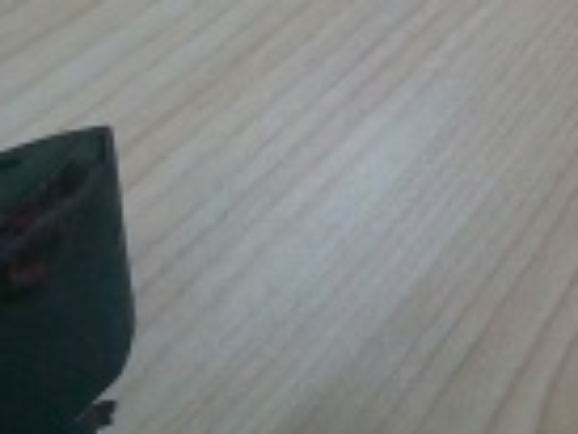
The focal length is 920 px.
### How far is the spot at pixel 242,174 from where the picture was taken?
149 millimeters

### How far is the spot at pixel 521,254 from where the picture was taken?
136 millimeters

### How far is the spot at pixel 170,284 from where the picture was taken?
138 millimeters

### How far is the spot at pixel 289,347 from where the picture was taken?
130 millimeters

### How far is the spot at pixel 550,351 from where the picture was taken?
127 millimeters

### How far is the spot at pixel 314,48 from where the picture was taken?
164 millimeters

